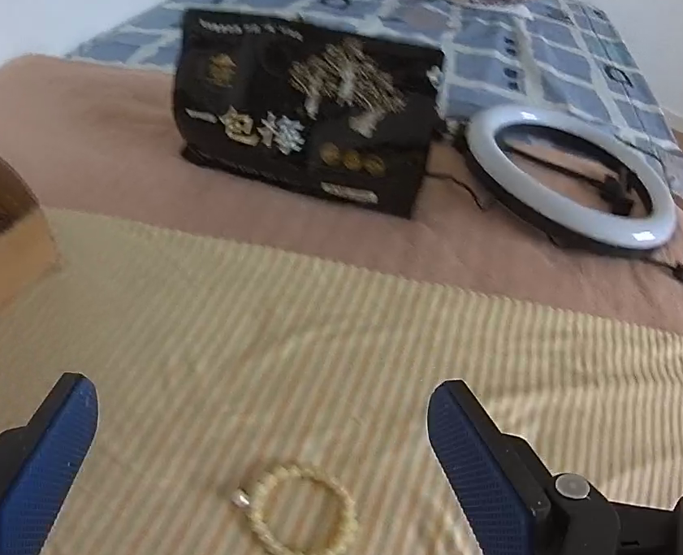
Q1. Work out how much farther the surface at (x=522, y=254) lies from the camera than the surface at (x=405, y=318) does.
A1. 6.3cm

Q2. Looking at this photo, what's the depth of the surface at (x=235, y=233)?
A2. 40.1cm

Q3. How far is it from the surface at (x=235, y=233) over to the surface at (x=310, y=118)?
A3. 11.6cm

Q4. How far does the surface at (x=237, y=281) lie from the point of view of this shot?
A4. 36.4cm

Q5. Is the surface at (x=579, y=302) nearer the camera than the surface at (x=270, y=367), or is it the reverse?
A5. the surface at (x=270, y=367)

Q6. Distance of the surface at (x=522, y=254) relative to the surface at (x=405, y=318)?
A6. 13.8cm

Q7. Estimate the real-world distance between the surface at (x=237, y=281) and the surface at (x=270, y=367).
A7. 7.8cm

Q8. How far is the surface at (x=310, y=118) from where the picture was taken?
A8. 40.5cm

